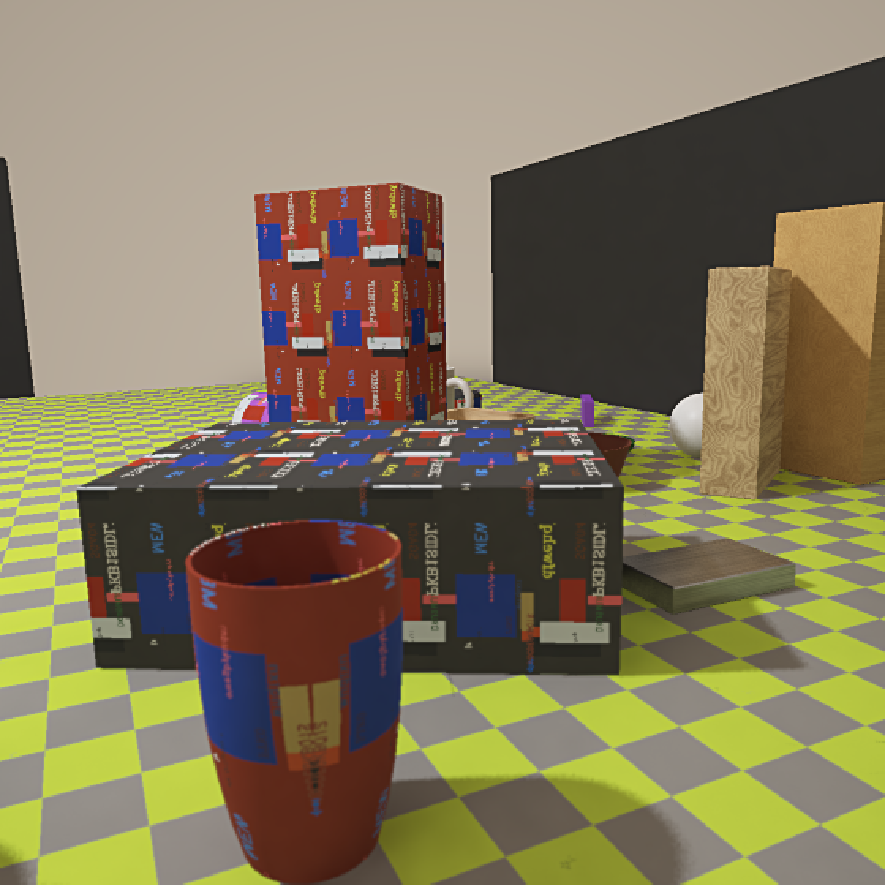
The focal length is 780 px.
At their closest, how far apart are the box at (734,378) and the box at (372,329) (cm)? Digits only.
21
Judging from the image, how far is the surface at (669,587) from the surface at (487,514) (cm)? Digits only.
13
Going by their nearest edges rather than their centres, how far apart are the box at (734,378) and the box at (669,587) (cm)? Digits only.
16
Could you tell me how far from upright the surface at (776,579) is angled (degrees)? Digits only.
0
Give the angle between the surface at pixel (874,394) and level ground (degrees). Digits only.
90
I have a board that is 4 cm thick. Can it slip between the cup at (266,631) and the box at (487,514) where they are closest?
Yes
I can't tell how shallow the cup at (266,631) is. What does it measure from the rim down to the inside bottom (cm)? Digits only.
9
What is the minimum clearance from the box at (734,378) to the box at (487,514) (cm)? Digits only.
18
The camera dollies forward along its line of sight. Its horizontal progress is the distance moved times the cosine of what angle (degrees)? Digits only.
11
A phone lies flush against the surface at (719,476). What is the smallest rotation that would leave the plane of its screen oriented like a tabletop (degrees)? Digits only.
90
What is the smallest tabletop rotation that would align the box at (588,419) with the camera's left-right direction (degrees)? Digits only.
83
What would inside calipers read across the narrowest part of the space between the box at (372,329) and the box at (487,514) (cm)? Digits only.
8
